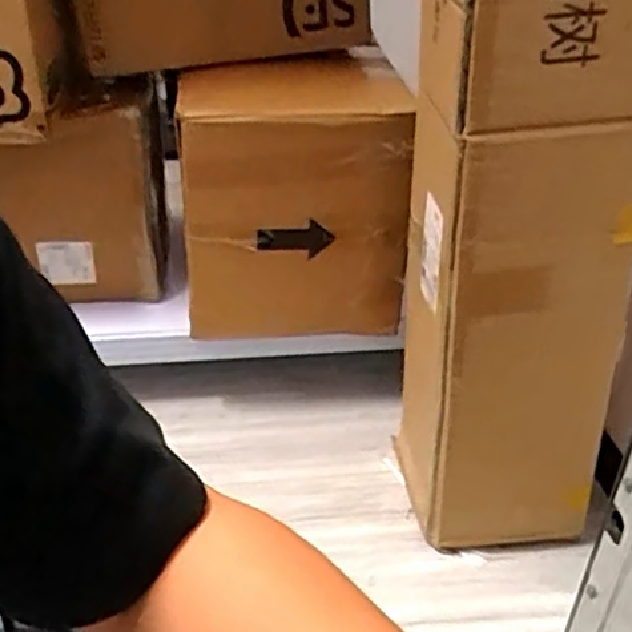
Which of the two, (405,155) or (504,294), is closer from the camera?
(504,294)

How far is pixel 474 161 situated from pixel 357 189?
32.6 cm

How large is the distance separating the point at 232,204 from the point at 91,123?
0.722 ft

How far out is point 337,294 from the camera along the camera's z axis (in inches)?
43.86

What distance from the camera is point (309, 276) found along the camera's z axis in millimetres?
1109

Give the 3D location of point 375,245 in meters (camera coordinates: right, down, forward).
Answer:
(0.083, -0.099, 1.075)

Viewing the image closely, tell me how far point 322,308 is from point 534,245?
409 mm

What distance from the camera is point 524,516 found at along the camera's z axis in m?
0.956

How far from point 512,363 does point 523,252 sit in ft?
0.467

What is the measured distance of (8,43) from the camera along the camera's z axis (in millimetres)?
876

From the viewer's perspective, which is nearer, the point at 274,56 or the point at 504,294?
the point at 504,294

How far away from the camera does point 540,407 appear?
88.7 centimetres

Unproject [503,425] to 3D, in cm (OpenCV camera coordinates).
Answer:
(21.7, 12.6, 90.1)

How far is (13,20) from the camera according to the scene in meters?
0.866

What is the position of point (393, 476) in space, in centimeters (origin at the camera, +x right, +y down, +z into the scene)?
(11.0, 22.9, 110.4)

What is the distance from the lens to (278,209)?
1012mm

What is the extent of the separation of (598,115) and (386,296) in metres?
0.451

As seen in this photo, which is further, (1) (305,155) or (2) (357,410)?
(2) (357,410)

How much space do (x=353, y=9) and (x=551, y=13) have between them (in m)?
0.427

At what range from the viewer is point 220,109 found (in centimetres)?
95.2

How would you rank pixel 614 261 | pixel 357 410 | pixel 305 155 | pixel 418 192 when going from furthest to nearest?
pixel 357 410
pixel 305 155
pixel 418 192
pixel 614 261

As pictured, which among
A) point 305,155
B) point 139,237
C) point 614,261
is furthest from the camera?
point 139,237

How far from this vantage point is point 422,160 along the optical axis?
87.3 cm
